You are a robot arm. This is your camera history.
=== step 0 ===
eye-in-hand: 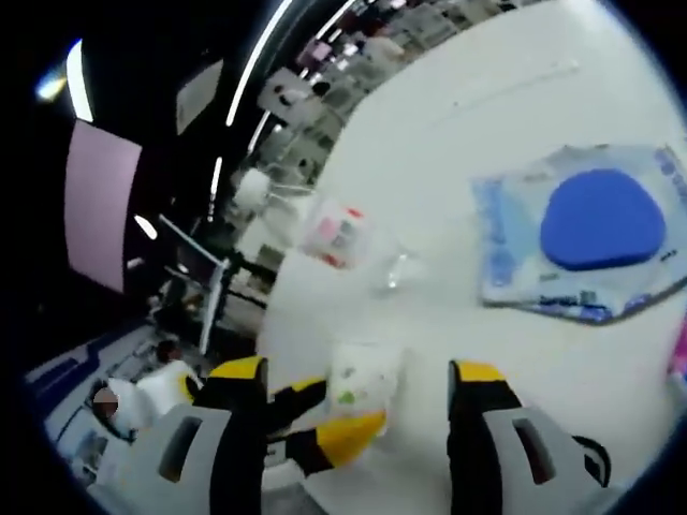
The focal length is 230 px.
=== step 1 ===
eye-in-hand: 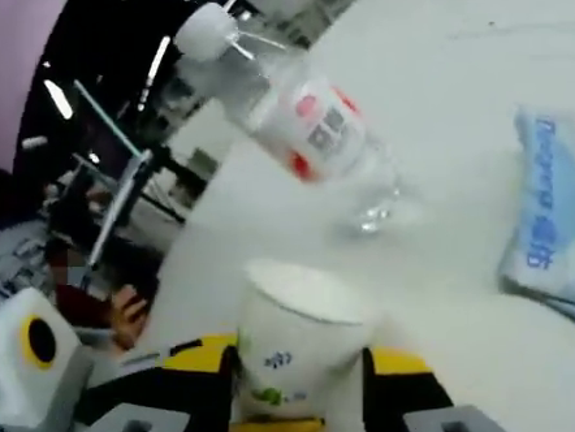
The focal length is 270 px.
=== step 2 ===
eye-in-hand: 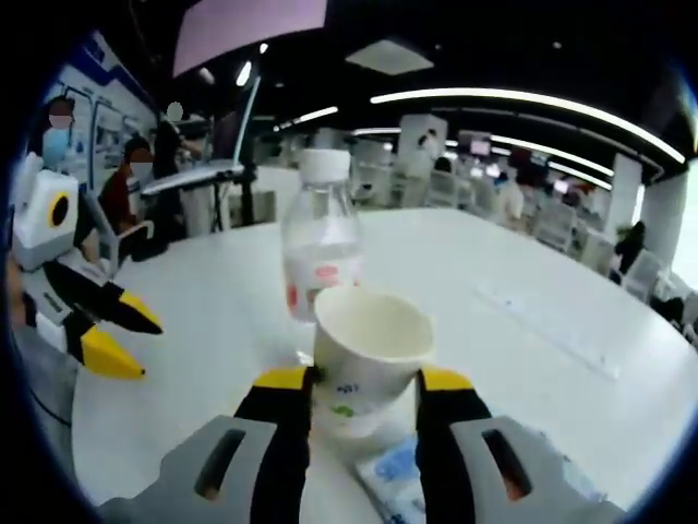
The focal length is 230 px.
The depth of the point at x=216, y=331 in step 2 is 0.21 m.
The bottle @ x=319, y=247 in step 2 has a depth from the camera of 0.14 m.
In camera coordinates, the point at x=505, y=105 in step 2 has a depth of 2.99 m.
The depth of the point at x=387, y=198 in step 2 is 3.83 m.
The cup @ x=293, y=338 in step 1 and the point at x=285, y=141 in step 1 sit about 0.09 m from each other.
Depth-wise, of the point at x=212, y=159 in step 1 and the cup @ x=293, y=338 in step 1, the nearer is the cup @ x=293, y=338 in step 1.
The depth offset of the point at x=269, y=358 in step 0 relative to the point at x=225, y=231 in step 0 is -4.17 m.
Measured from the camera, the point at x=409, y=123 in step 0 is 0.38 m away.
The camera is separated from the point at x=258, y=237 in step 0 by 1.96 m.
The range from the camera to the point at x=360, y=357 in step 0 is 0.15 m.
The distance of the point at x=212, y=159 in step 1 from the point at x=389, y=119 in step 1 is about 1.80 m.
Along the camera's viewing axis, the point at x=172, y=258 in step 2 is 0.35 m out.
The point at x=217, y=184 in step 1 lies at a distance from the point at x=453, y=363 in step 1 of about 0.49 m.
